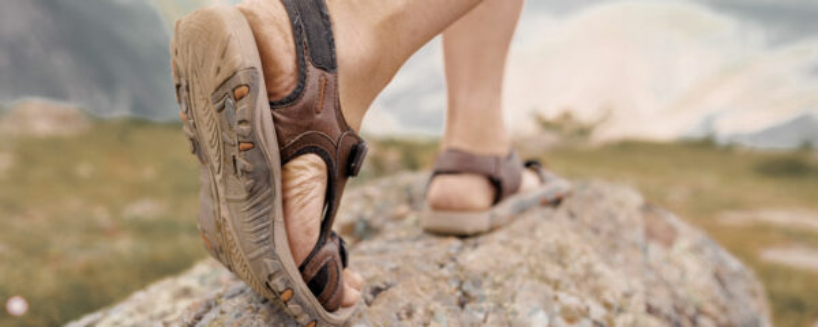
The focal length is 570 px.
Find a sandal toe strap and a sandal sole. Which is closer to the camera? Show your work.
Sandal toe strap: at (326, 271), depth ≈ 48.1 cm
Sandal sole: at (495, 211), depth ≈ 72.5 cm
Depths: 48.1 < 72.5
Closer: sandal toe strap
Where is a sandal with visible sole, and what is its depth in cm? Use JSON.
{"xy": [503, 192], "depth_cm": 76.0}
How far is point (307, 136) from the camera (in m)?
0.458
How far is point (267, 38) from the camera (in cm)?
43.2
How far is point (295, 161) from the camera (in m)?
0.460
